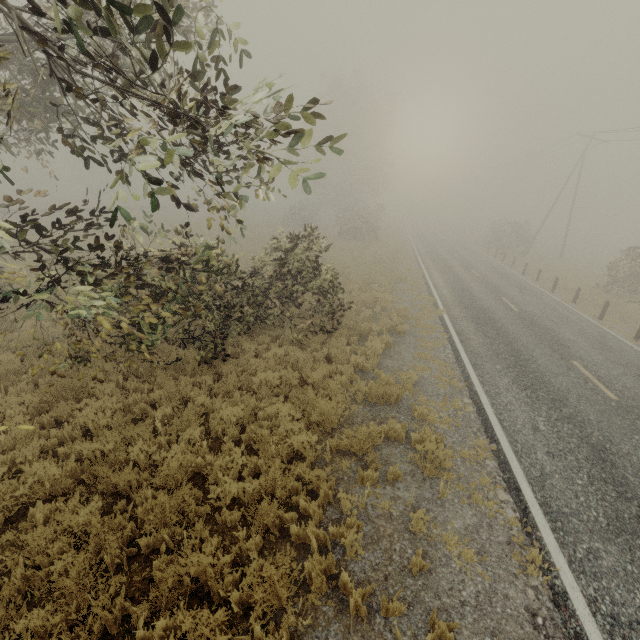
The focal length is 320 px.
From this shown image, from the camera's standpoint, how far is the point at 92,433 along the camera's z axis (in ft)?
21.8

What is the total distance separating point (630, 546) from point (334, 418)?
16.8 ft

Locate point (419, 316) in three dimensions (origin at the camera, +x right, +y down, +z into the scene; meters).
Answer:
(4.44, -0.16, 14.27)

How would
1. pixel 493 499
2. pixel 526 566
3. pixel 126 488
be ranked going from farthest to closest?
pixel 493 499 > pixel 126 488 > pixel 526 566

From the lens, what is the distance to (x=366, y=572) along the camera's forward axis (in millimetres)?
4484

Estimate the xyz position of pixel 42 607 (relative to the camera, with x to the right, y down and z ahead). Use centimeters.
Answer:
(-345, 357, 398)

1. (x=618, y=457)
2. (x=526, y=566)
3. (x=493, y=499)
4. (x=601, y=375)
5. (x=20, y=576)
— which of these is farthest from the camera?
(x=601, y=375)

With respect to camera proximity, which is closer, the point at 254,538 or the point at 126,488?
the point at 254,538

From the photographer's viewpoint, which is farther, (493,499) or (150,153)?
(493,499)

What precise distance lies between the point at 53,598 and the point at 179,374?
5.04 metres

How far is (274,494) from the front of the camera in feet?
18.6

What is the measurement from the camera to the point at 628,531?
5.15 meters

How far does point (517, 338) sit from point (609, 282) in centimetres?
1262

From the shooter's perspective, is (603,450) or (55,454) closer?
(55,454)

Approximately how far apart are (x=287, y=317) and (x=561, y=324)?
40.0ft

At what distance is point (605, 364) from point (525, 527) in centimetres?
853

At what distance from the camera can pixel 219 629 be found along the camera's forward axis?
12.3ft

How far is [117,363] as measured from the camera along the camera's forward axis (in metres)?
6.46

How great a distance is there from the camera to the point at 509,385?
9.09 m

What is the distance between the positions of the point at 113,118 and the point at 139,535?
5939 mm

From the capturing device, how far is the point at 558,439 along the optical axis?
7.09 m

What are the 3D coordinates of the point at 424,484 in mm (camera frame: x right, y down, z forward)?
(1943, 3058, 5949)
